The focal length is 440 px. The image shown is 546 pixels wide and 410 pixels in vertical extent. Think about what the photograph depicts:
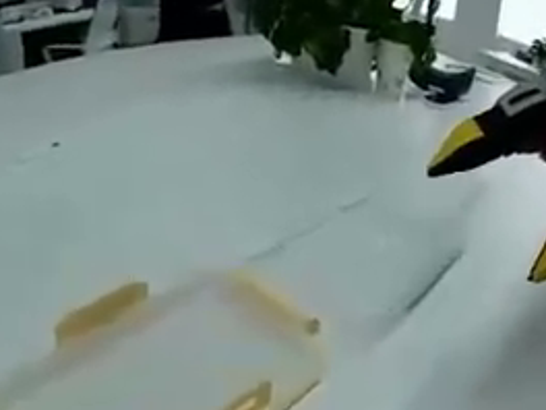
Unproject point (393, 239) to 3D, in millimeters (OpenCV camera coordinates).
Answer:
(104, 27, 369)

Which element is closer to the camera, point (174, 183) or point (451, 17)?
point (174, 183)

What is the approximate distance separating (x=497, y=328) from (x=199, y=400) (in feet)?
0.709

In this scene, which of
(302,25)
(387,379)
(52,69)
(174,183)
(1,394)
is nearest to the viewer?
(1,394)

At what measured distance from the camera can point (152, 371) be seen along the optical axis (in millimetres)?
220

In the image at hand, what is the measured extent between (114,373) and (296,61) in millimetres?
885

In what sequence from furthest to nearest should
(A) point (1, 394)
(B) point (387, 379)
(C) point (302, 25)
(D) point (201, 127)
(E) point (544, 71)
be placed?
1. (C) point (302, 25)
2. (D) point (201, 127)
3. (E) point (544, 71)
4. (B) point (387, 379)
5. (A) point (1, 394)

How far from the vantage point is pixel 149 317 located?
0.842 ft

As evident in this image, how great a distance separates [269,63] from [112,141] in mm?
589

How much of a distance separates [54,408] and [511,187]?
1.836 feet

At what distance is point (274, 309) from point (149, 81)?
0.636 metres

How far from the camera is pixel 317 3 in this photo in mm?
777

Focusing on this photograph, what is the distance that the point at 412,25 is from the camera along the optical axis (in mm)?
780

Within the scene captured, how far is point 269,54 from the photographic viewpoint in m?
1.110

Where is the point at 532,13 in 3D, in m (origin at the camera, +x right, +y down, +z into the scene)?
(2.726, -2.158, 3.749)

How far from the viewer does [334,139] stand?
0.570 metres

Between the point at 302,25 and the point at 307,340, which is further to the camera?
the point at 302,25

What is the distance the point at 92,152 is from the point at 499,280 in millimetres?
442

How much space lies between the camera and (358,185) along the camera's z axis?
45.2 centimetres

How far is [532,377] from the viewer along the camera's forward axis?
239mm

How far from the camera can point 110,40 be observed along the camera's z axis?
250.9 cm

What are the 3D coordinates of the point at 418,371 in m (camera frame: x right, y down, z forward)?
(0.089, 0.097, 0.239)

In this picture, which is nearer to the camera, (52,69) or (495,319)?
(495,319)
